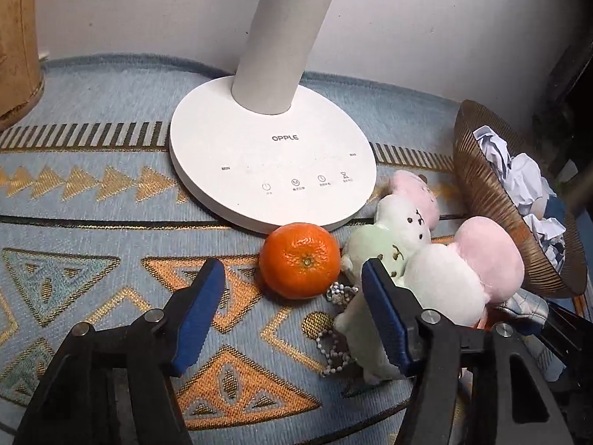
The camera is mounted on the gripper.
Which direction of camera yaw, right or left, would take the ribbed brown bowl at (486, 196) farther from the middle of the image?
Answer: left
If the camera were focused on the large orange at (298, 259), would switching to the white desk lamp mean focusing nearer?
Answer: no
